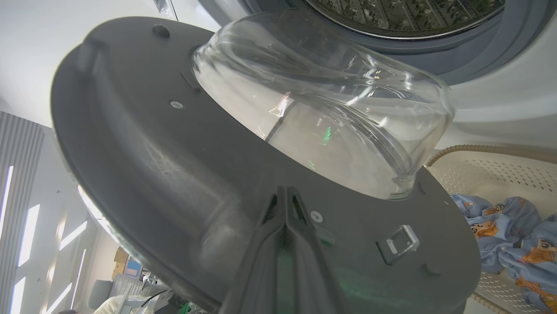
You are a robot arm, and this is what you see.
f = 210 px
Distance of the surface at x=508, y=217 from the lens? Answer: roughly 12.5 in
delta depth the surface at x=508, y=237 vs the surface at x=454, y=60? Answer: roughly 2.7 in
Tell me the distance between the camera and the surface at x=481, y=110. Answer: roughly 11.3 in
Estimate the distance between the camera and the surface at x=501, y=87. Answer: roughly 9.0 in
